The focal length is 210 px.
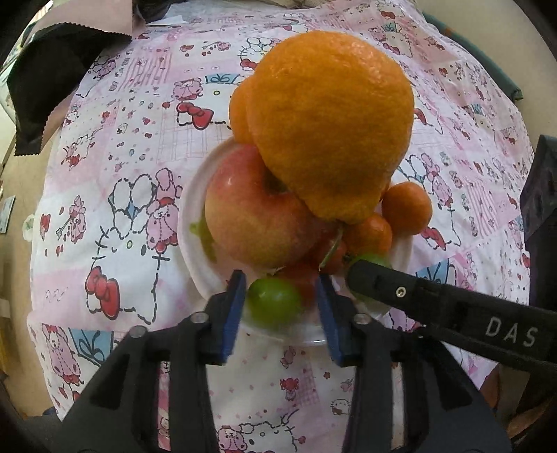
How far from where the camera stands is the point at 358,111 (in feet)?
0.205

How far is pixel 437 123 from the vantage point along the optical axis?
0.899ft

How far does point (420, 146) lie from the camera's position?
24.8 centimetres

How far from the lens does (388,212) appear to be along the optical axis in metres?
0.154

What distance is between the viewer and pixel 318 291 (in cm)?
10.6

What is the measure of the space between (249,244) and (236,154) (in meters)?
0.055

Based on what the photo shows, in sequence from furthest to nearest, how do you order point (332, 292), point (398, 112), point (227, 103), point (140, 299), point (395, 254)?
point (227, 103) → point (395, 254) → point (140, 299) → point (332, 292) → point (398, 112)

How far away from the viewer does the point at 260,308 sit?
11.1 cm

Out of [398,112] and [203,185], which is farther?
[203,185]

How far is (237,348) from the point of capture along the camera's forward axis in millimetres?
135

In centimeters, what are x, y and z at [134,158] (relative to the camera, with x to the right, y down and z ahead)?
(-15.1, -6.7, 17.9)

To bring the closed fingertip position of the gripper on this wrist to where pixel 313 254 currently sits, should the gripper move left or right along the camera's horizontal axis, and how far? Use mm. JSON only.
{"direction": "right", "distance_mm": 24}

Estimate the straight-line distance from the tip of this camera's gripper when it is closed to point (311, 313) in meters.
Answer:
0.038

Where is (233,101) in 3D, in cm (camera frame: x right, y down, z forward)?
(-3.8, -9.8, 15.0)

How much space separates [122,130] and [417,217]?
0.317 meters

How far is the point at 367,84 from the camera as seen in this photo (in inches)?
2.30

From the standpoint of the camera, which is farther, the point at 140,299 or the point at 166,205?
the point at 166,205

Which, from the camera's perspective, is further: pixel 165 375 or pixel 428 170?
pixel 428 170

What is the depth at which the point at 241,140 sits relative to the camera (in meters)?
0.160

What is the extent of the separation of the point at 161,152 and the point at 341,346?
0.221m

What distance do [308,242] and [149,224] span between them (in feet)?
0.434

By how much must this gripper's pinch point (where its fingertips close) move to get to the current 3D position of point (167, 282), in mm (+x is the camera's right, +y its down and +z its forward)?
(-81, 9, 6)

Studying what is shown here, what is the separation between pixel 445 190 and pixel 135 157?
15.00 inches

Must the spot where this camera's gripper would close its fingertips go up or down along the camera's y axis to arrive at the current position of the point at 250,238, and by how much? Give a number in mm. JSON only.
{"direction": "up", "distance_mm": 27}

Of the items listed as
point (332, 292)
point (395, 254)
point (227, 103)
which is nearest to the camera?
point (332, 292)

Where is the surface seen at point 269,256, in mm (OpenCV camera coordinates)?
(-6, 18, 117)

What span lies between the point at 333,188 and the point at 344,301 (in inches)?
2.00
